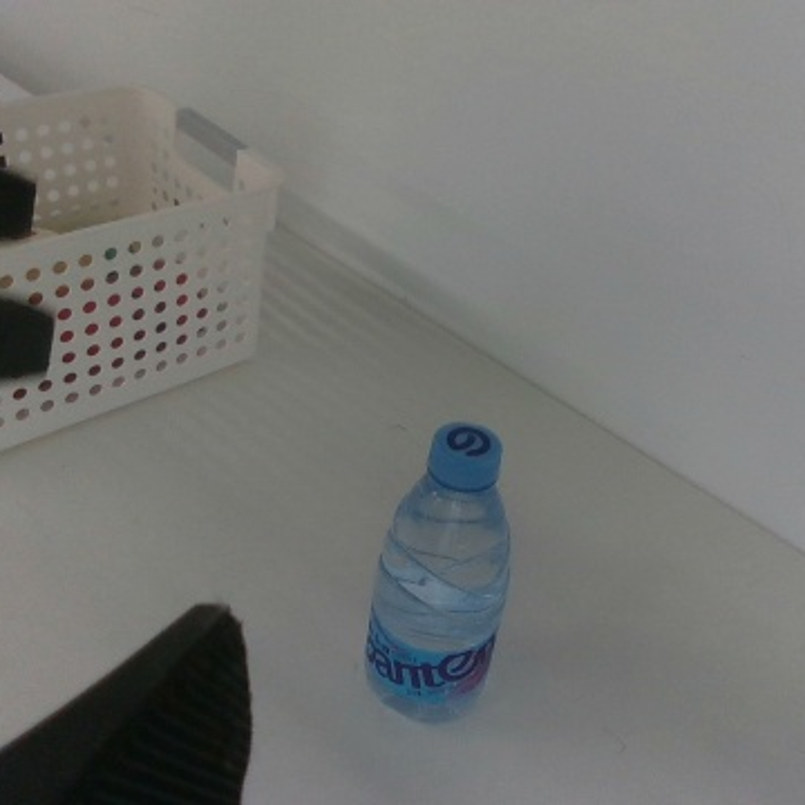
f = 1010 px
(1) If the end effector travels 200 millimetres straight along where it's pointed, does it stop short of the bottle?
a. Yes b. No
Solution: a. Yes
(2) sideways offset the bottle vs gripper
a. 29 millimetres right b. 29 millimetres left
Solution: b. 29 millimetres left
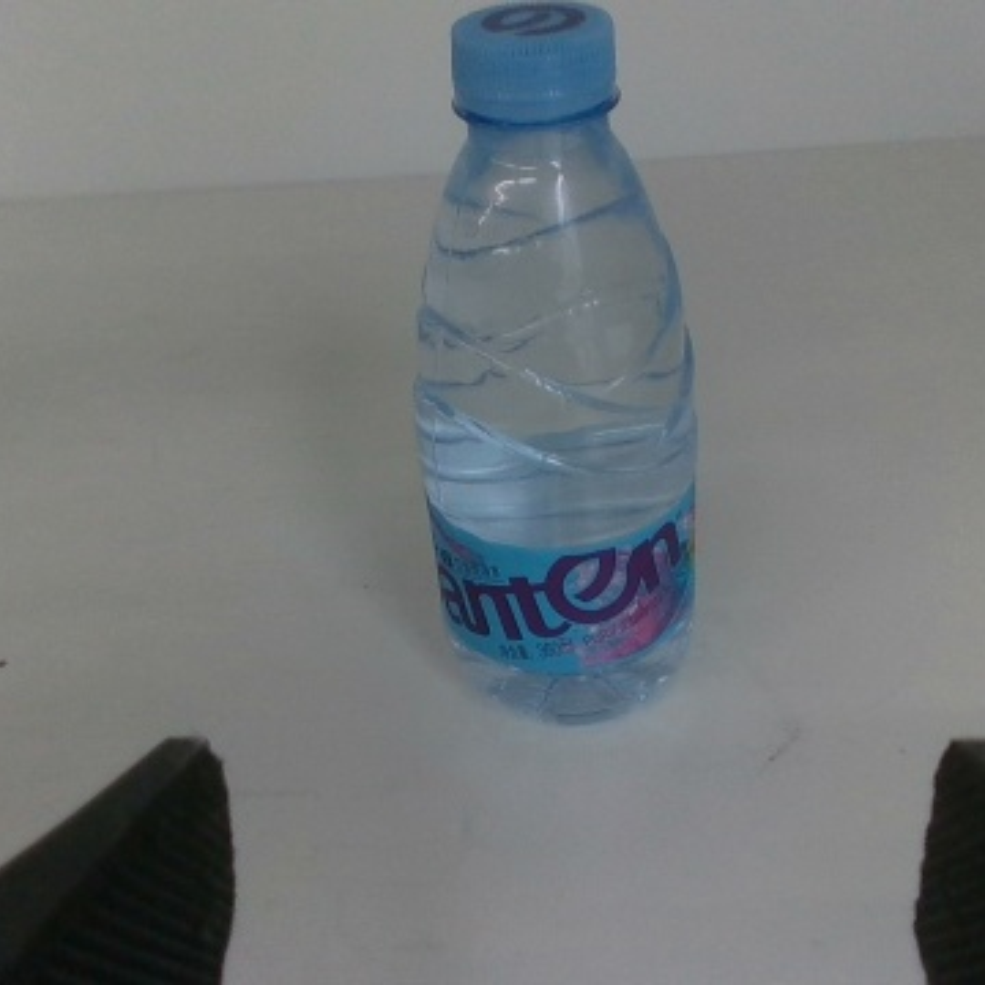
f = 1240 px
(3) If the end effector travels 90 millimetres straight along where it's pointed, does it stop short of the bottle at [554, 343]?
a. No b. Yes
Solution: b. Yes
